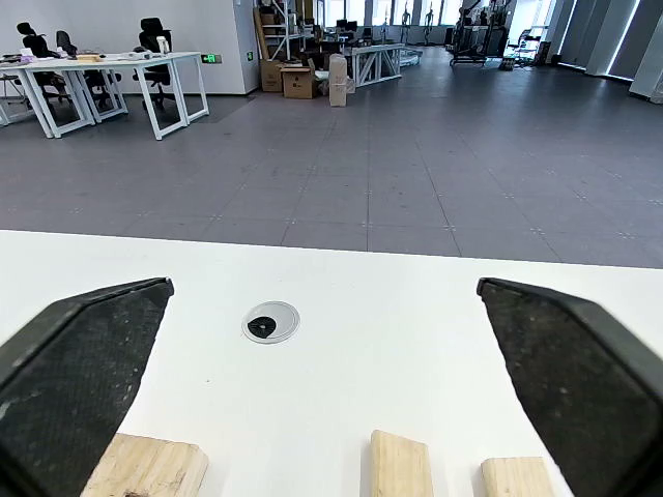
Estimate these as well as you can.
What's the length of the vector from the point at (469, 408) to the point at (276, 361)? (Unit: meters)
0.164m

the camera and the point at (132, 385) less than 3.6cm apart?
no

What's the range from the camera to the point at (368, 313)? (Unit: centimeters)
32.8cm

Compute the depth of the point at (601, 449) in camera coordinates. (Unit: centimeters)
5.3cm

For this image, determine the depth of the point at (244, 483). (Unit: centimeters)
21.0cm

